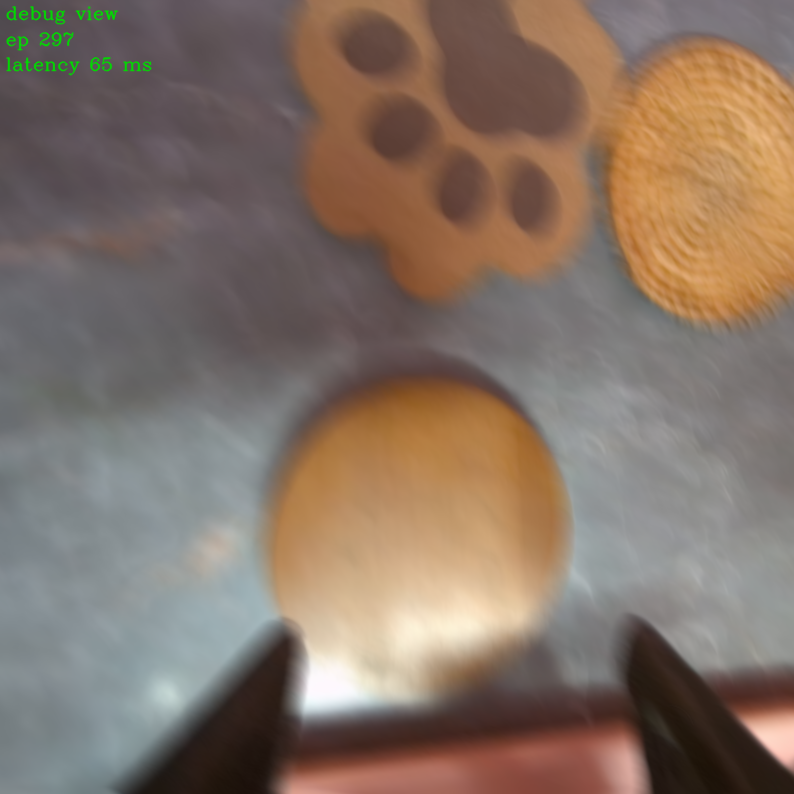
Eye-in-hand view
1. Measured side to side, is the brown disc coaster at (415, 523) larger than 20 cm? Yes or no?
no
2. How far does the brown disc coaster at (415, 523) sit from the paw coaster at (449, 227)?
~10.1 cm
